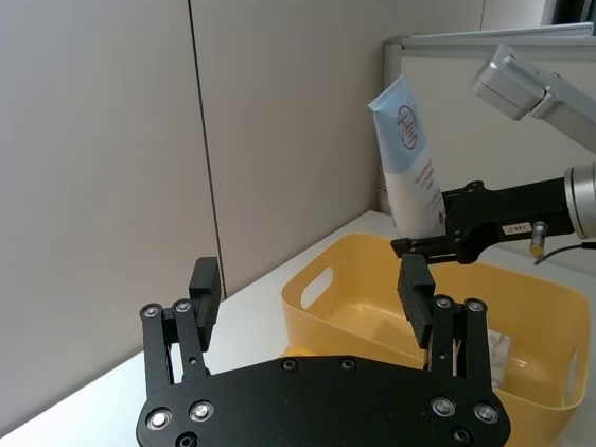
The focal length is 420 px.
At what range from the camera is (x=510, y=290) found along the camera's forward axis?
492mm

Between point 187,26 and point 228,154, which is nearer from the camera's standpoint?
point 187,26

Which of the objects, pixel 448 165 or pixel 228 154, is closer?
pixel 228 154

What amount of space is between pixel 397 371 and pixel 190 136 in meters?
0.448

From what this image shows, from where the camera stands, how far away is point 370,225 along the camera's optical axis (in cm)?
88.7

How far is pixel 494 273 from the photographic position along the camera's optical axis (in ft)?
1.630

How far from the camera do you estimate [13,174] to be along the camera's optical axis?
1.210 feet

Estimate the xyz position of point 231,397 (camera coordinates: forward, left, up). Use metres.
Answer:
(0.113, 0.018, -0.047)

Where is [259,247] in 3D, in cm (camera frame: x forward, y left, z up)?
(68.6, 6.3, -4.0)

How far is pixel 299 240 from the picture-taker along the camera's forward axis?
0.769 metres

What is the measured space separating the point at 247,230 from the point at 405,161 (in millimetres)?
359

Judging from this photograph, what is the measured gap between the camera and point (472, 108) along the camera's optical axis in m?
0.704

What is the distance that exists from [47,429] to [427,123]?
0.729 metres

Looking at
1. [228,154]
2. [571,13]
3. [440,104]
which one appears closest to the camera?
[228,154]

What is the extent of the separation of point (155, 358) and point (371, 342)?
278 millimetres

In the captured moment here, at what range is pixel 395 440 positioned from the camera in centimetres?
10.1

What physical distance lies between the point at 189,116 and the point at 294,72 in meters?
0.197

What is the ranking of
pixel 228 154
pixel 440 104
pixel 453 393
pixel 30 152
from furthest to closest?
pixel 440 104 > pixel 228 154 > pixel 30 152 > pixel 453 393

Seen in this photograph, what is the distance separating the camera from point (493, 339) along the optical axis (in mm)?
493

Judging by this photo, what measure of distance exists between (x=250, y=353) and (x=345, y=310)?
0.490ft

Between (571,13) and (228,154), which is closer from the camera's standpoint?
(228,154)

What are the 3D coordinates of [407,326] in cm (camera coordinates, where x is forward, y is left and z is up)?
(57.4, -15.1, -14.1)

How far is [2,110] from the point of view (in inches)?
13.76
